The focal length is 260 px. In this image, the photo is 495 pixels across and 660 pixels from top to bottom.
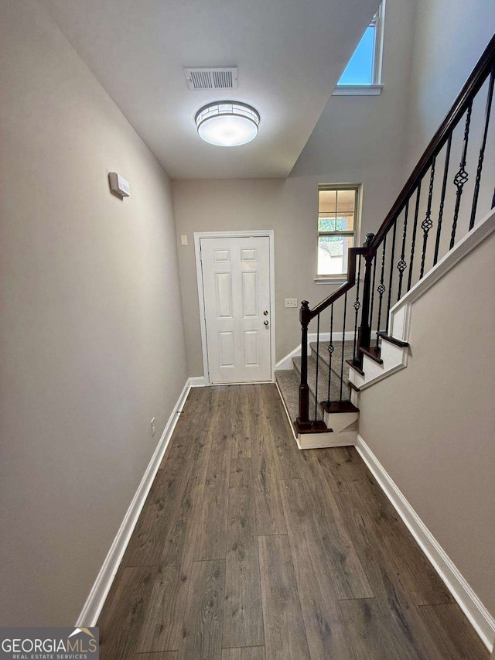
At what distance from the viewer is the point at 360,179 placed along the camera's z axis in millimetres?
3199

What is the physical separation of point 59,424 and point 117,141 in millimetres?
1705

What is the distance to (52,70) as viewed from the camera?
3.61 ft

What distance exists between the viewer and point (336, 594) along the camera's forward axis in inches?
49.6

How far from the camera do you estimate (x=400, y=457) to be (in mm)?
1683

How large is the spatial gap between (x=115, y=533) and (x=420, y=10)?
5.44m

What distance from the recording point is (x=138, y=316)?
77.1 inches

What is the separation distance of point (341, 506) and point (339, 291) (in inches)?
60.9

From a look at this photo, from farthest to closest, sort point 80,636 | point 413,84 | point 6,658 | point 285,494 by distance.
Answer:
point 413,84 → point 285,494 → point 80,636 → point 6,658

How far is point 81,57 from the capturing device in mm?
1305

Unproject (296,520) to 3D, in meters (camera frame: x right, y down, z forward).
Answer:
(0.31, 1.19, 1.64)

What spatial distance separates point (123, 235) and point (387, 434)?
2.26 metres

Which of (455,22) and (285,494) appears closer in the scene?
(285,494)

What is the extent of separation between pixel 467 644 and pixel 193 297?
3.33 m

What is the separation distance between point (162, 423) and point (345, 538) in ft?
5.39

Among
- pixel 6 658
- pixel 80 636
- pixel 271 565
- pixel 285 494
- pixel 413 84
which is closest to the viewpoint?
pixel 6 658

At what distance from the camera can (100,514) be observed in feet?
4.32

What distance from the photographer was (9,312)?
85 centimetres

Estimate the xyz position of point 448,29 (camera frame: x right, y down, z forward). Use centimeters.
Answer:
(189, -284, 248)

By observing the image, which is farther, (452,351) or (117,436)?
(117,436)

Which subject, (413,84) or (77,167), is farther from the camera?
(413,84)

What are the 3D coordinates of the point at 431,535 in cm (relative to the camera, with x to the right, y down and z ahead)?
(97, 109, 139)

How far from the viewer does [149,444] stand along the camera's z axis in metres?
2.06
